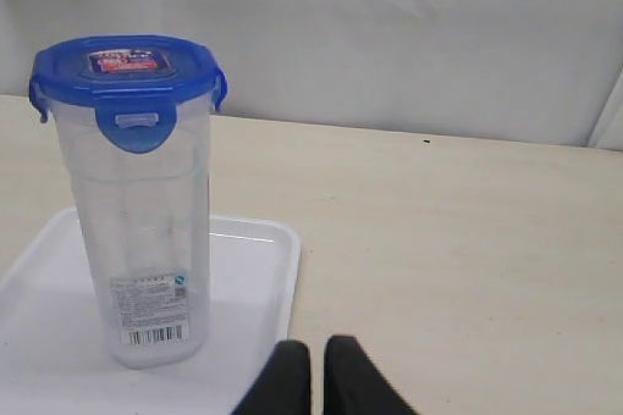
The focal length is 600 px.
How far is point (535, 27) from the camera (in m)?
0.61
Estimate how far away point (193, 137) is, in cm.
28.7
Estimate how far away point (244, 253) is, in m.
0.47
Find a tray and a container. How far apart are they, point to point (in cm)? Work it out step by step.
Tray: pixel (3, 399), depth ≈ 33.6 cm
Container: pixel (144, 234), depth ≈ 30.5 cm
Gap across the image ≈ 12.5 cm
Depth gap = 33.6 − 30.5 = 3.1 cm
Straight-line distance = √(gap across the image² + depth gap²) = √(12.5² + 3.1²) = 12.9 cm
